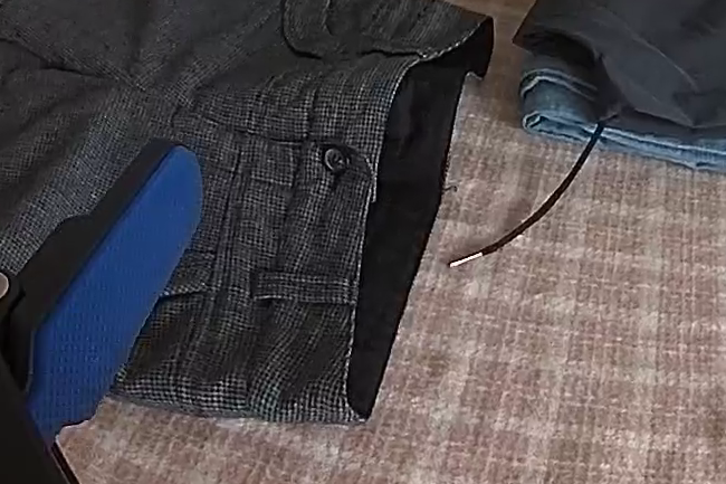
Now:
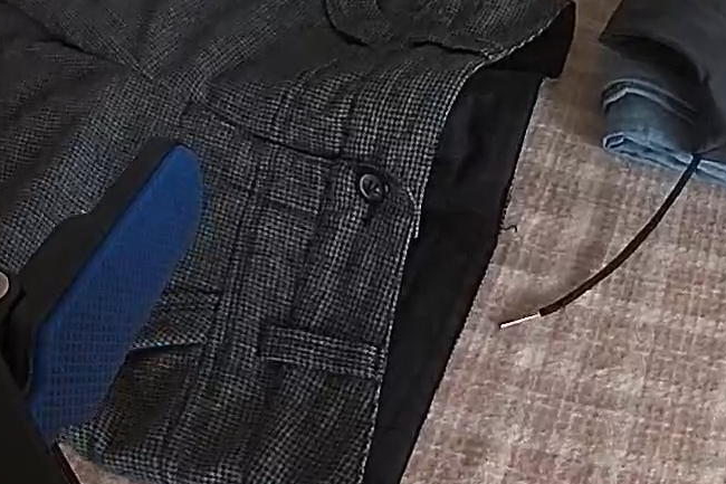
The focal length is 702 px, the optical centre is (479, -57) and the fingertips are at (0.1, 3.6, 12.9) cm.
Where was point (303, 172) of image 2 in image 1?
[277, 155]
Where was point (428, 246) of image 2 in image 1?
[384, 208]
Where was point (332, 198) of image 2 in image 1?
[303, 172]
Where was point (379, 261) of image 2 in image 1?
[345, 216]
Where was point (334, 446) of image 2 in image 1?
[321, 355]
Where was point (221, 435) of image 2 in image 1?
[225, 357]
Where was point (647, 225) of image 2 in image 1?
[564, 182]
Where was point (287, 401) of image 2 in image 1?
[278, 327]
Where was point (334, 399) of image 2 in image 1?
[317, 322]
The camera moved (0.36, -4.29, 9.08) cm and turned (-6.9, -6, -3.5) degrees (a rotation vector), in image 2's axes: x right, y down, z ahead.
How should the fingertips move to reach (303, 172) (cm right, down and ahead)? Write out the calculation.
In image 1: (277, 155)
Lens distortion: noticeable, but triangulation still works here
With the camera's turn undone = (277, 155) rotated by (6.9, 6, 3.5) degrees = (350, 52)
Shift in y = 52 - 172 = -120 px
Pixels from centre = 52 - (-57) = 109 px
Depth = (focal length * move down - pixels from centre * move ahead) / shift = (702 * (-4.29) - 109 * 9.08) / (-120) = (-3011.58 - 989.72) / (-120) = -4001.3 / (-120) = 33.3 cm
Right of the camera ≈ -8.9 cm
Down from the camera ≈ 11.6 cm
Offset = (right, down, depth) - fingertips = (-8.9, 11.6, 33.3) - (0.1, 3.6, 12.9) = (-9.0, 8.0, 20.4) cm
If I closed now, would that point be between the fingertips? no
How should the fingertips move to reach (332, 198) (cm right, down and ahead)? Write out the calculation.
In image 1: (303, 172)
Lens distortion: noticeable, but triangulation still works here
With the camera's turn undone = (303, 172) rotated by (6.9, 6, 3.5) degrees = (373, 70)
Shift in y = 70 - 198 = -128 px
Pixels from centre = 70 - (-57) = 127 px
Depth = (focal length * move down - pixels from centre * move ahead) / shift = (702 * (-4.29) - 127 * 9.08) / (-128) = (-3011.58 - 1153.16) / (-128) = -4164.74 / (-128) = 32.5 cm
Right of the camera ≈ -7.3 cm
Down from the camera ≈ 12.6 cm
Offset = (right, down, depth) - fingertips = (-7.3, 12.6, 32.5) - (0.1, 3.6, 12.9) = (-7.4, 9.0, 19.6) cm
If I closed now, would that point be between the fingertips? no
